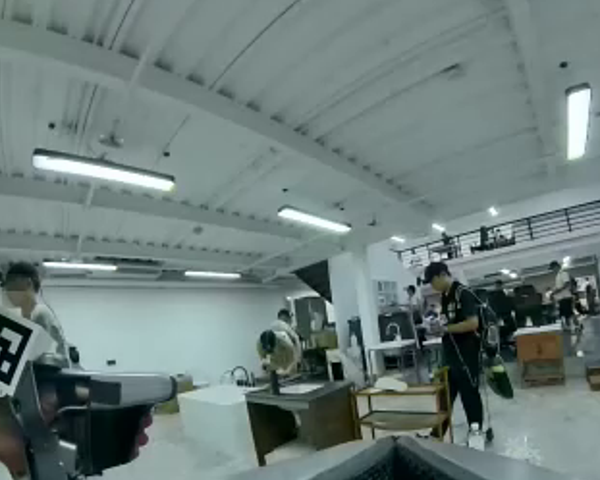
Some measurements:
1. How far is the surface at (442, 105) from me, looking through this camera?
2.20 meters.
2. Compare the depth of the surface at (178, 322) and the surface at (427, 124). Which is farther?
The surface at (178, 322).
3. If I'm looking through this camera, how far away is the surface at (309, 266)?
5.77 meters.
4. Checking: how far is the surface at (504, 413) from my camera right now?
2.06 meters.
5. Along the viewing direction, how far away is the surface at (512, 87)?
1.88 meters.
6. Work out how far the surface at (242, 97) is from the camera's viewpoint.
2.22 meters.
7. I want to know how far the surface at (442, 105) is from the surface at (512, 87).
0.60 meters.
